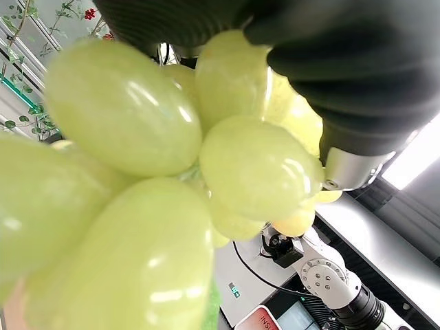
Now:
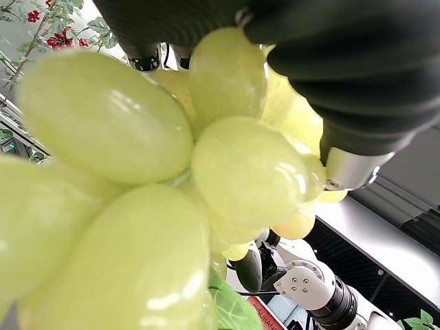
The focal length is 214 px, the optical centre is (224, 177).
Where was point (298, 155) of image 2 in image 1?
moved
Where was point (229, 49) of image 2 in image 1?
moved
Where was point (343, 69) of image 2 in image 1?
on the gripper
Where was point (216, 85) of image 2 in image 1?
moved
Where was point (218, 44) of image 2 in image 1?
moved
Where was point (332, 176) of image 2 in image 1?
on the gripper
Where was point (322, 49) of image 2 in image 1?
on the gripper
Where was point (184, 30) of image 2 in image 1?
on the gripper
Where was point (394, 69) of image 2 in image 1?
on the gripper
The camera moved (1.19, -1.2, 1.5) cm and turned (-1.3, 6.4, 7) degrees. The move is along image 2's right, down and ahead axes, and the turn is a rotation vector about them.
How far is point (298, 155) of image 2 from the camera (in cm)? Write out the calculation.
In image 1: it moved, so can't triangulate
Depth by eye ~ 7.0 cm
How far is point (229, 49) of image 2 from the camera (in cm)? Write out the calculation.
In image 1: it moved, so can't triangulate
Depth by eye ~ 6.1 cm
